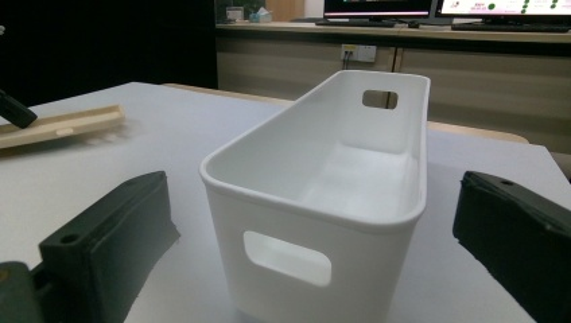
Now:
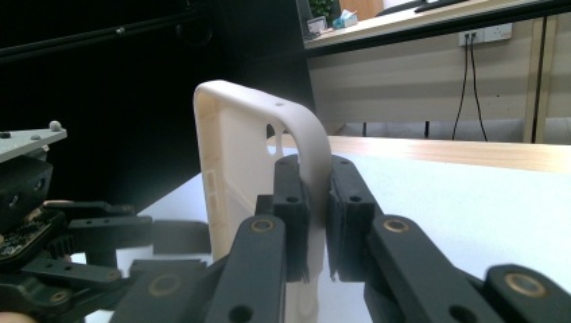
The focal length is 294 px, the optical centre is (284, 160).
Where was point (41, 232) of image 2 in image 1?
out of view
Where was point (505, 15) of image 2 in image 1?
[364, 39]
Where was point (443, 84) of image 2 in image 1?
hidden
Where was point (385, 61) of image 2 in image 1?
[286, 58]
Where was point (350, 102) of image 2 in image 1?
[252, 90]
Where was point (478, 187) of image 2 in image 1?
hidden
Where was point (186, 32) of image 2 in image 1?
out of view
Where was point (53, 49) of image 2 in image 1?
out of view
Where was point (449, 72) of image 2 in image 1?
hidden
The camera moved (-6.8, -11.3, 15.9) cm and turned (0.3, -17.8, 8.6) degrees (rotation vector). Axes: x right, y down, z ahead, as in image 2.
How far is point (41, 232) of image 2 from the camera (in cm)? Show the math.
Same point in image 1: out of view, so can't triangulate
Depth ≈ 16.2 cm
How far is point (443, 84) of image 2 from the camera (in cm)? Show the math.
Same point in image 1: hidden, so can't triangulate
Depth ≈ 131.6 cm
